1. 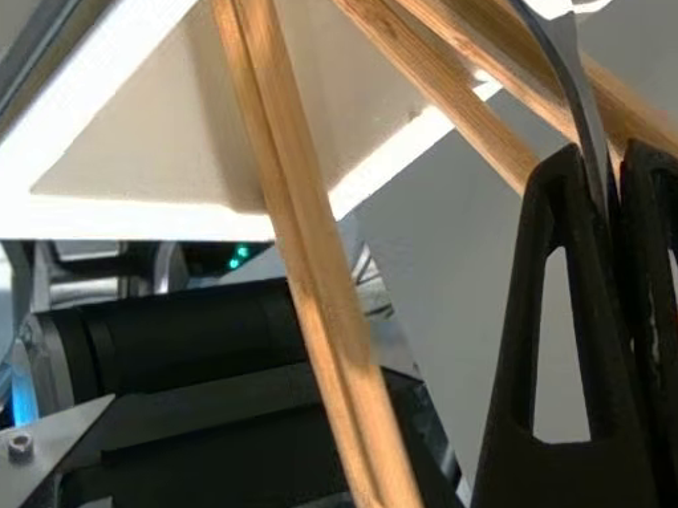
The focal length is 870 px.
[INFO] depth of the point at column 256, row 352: 57.2 cm
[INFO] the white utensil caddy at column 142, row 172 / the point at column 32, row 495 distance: 31.8 cm
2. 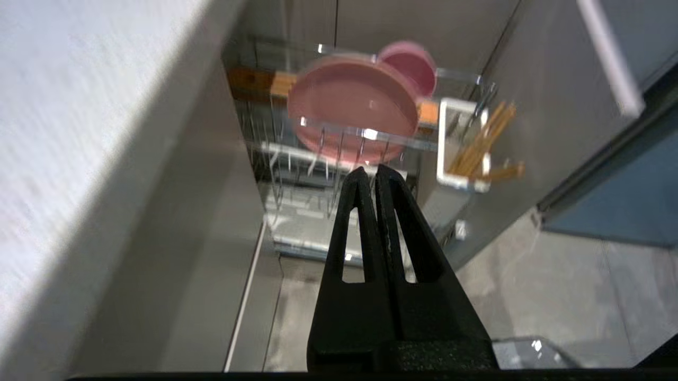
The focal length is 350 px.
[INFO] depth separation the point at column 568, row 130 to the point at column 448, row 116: 13.2 cm
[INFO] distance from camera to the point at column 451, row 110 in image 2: 46.6 cm
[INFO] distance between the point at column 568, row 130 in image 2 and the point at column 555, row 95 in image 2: 5.3 cm
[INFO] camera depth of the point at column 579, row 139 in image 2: 31.6 cm
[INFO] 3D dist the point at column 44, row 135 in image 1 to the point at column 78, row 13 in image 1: 2.3 cm
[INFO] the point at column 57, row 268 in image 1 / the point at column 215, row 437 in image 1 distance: 42.0 cm
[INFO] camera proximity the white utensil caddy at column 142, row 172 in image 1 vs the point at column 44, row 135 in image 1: the point at column 44, row 135 in image 1
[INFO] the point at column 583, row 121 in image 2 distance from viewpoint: 31.5 cm
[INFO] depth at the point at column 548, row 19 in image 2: 41.3 cm
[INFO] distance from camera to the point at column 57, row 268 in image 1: 85.1 cm
